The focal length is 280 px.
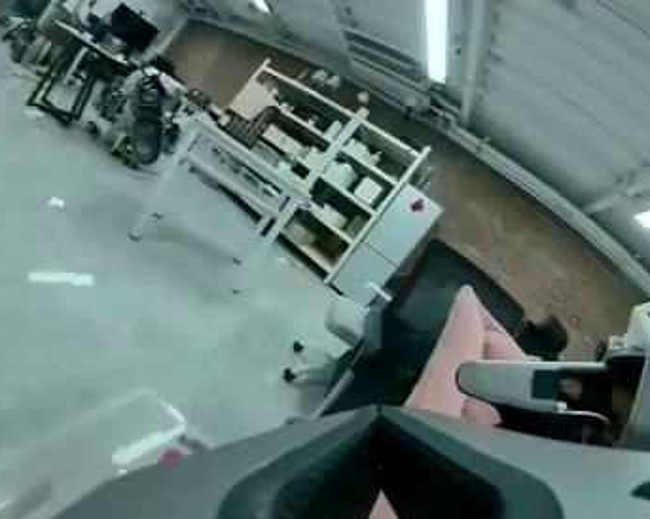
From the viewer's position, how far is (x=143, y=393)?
0.834 meters

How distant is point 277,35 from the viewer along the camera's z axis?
4206 millimetres

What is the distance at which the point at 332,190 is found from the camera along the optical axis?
3733 millimetres

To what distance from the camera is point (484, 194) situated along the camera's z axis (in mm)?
3208

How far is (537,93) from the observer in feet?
6.462

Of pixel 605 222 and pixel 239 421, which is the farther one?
pixel 605 222

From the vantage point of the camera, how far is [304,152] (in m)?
3.563

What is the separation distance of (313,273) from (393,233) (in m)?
1.061

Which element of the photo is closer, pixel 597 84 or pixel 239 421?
pixel 239 421

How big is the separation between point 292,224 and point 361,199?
0.894 metres

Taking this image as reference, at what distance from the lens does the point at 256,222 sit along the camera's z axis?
3.760m

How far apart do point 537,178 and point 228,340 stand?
11.277ft

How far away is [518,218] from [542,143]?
98.1 centimetres

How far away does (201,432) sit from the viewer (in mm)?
844

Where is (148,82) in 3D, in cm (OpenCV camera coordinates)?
(-162.3, -155.3, 217.3)

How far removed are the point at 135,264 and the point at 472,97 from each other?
10.949ft

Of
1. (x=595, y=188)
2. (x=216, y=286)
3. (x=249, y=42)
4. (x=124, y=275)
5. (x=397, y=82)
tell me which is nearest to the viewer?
(x=124, y=275)

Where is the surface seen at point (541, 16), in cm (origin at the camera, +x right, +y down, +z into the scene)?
(145.1, -177.2, 128.1)

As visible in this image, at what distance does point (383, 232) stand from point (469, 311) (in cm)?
262.2

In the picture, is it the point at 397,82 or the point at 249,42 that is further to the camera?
the point at 249,42

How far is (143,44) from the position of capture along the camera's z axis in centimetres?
508.1

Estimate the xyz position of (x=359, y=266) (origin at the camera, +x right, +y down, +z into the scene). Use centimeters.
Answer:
(37.8, 7.5, 316.5)

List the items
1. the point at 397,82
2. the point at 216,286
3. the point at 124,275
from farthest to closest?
the point at 397,82, the point at 216,286, the point at 124,275
